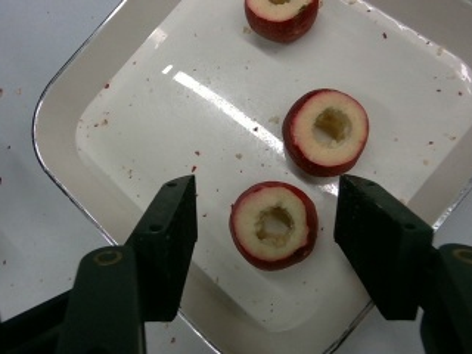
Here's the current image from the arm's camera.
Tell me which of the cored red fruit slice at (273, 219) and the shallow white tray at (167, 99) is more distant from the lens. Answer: shallow white tray
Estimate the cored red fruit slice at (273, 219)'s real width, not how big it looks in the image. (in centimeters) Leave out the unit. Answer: 2.9
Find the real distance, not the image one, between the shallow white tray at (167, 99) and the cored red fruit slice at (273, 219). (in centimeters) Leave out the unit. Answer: 7.3
